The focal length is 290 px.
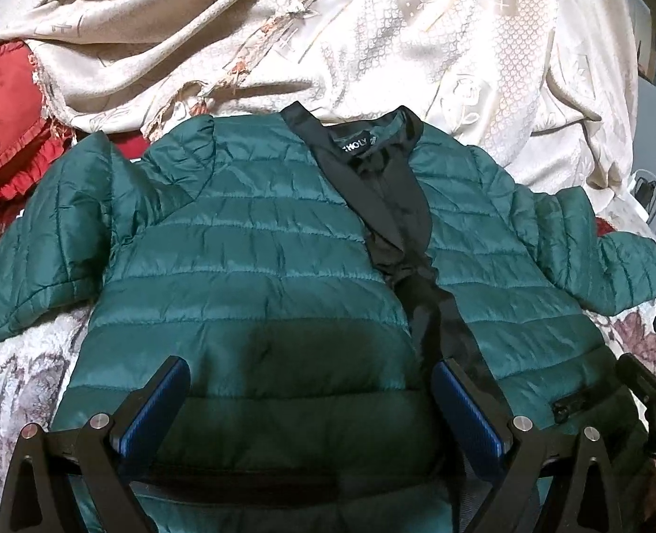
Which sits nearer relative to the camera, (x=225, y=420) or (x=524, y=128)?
(x=225, y=420)

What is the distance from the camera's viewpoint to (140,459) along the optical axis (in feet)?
0.185

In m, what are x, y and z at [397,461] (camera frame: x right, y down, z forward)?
(0.032, 0.084, 0.103)

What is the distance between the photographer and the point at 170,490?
0.076 metres

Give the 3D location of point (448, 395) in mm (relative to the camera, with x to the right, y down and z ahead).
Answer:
(46, 47, 94)

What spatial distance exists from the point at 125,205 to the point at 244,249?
0.292 feet

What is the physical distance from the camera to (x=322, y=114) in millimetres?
316

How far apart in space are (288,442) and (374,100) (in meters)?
0.381

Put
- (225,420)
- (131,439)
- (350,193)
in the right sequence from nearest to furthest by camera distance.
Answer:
(131,439) → (225,420) → (350,193)

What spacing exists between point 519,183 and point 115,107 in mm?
600

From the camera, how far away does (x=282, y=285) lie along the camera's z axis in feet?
0.561

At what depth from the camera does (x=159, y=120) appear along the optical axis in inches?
10.86

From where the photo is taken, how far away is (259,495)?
0.085 m

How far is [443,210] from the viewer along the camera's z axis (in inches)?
11.07

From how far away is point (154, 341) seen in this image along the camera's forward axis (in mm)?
123

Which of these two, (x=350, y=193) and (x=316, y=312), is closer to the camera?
(x=316, y=312)

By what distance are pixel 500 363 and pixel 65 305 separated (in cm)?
28.6

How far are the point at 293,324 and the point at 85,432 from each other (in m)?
0.114

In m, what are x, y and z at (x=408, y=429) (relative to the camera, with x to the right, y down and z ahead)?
(0.038, 0.074, 0.115)

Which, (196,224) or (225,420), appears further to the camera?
(196,224)

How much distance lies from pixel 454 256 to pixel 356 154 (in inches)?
5.80

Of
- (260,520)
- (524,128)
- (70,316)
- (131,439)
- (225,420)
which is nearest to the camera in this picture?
(131,439)

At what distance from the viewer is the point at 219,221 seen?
0.649 ft
